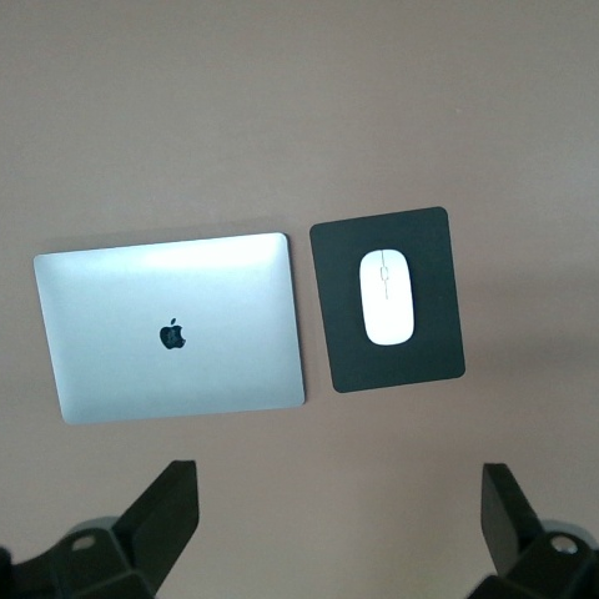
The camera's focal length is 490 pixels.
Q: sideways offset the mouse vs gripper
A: 2.9 cm to the right
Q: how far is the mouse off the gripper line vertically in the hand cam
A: 4.0 cm up
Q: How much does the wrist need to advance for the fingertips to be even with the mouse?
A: 40.6 cm
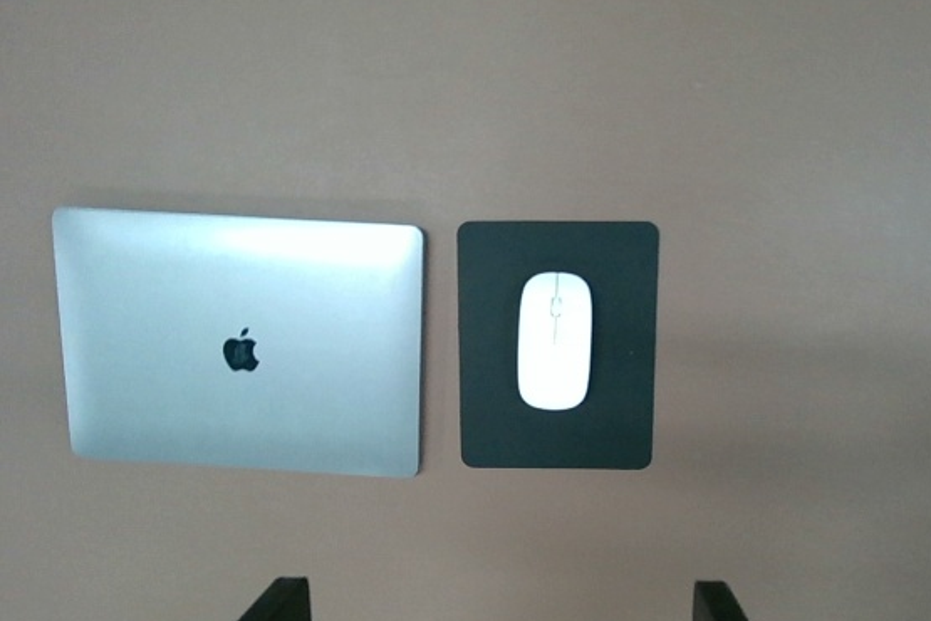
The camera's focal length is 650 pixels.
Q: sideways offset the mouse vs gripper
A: 2.2 cm to the right
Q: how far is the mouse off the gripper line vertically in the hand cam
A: 8.7 cm up
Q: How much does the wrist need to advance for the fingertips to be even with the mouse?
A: 36.8 cm
